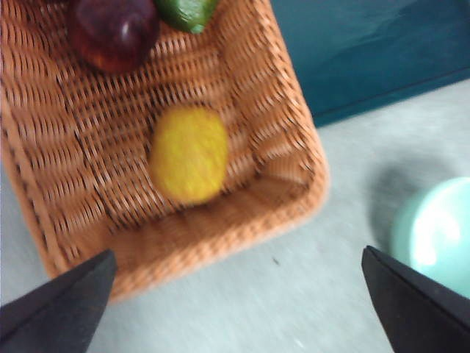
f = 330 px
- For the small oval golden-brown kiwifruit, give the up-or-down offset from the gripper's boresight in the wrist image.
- up: 5 mm
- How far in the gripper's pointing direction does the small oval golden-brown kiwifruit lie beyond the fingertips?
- ~116 mm
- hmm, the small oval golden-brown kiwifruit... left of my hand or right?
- left
